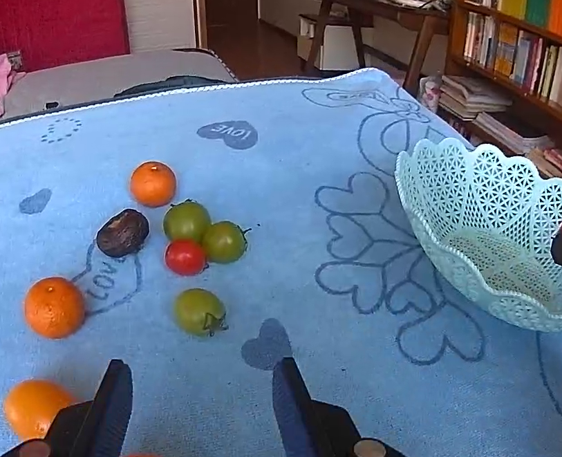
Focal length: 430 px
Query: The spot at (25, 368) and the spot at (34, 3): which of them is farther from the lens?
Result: The spot at (34, 3)
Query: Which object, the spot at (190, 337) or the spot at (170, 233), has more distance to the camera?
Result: The spot at (170, 233)
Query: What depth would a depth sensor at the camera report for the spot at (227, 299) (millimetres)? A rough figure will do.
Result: Roughly 279 mm
